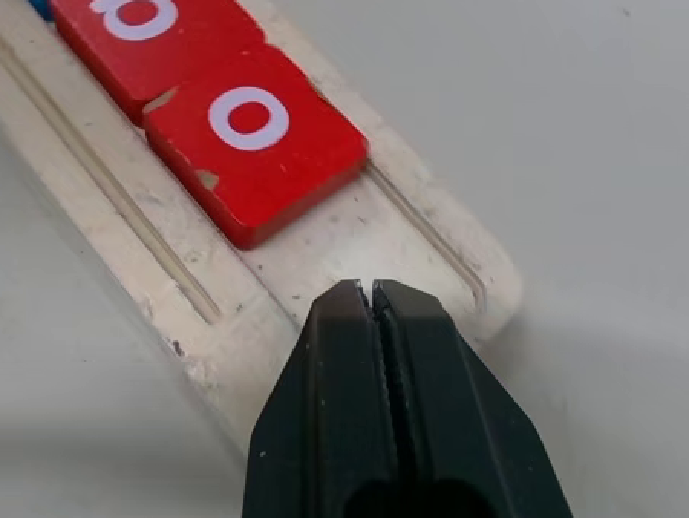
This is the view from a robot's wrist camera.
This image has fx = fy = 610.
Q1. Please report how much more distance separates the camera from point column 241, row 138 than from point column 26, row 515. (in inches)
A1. 0.9

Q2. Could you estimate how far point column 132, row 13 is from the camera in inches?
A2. 4.3

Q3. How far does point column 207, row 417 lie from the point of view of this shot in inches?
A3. 3.6

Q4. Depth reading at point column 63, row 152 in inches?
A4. 3.9

